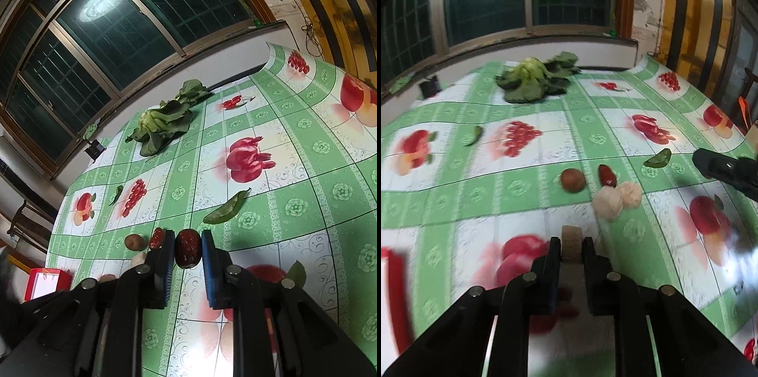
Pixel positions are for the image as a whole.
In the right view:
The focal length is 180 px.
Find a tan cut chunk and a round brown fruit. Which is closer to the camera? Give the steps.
Tan cut chunk: at (572, 242), depth ~ 11.4 cm
Round brown fruit: at (572, 180), depth ~ 16.6 cm
Depths: 11.4 < 16.6
Closer to the camera: tan cut chunk
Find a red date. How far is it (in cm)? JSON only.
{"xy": [607, 175], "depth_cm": 17.9}
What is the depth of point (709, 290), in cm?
11.6
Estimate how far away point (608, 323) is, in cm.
11.0
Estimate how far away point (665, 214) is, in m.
0.168
